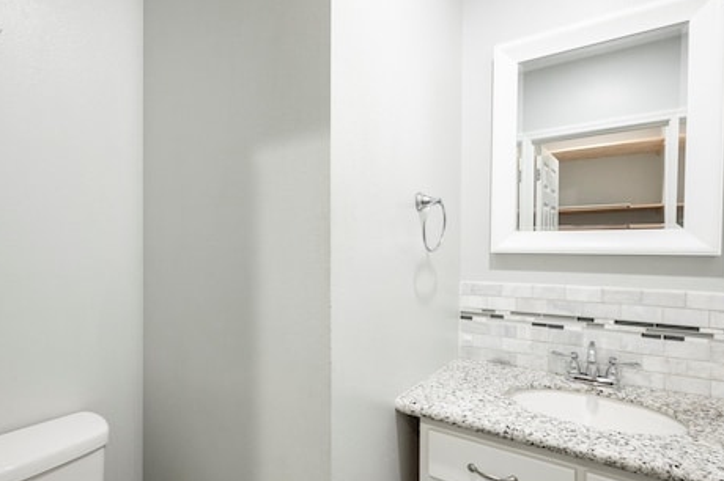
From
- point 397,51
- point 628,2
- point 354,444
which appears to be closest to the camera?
point 354,444

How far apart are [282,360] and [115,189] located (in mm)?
786

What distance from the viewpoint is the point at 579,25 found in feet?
4.73

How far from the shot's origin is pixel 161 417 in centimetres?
123

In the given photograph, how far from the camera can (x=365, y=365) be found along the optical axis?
1.04 metres

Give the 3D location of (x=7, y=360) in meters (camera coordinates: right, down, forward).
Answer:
(-0.93, 0.31, 0.93)

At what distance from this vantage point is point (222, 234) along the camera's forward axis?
1099 mm

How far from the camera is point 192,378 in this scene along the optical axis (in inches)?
45.6

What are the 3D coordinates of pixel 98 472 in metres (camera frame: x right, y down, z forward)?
(-0.69, 0.61, 0.95)

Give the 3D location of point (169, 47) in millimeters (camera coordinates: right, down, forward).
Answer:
(-617, -611, 1226)

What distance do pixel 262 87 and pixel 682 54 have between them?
1272 mm

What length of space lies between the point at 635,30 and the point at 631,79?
143mm

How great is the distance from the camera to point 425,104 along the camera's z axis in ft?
4.48

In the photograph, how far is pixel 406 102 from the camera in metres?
1.25

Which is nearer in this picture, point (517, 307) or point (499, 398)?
point (499, 398)

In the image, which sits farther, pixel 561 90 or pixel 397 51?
pixel 561 90

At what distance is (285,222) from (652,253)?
116cm

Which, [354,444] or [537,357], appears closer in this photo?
[354,444]

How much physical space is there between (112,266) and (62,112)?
47 cm

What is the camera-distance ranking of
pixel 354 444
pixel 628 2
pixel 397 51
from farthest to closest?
1. pixel 628 2
2. pixel 397 51
3. pixel 354 444

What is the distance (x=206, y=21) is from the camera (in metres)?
1.14

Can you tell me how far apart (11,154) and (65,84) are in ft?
0.86

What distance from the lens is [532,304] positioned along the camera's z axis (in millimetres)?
1520
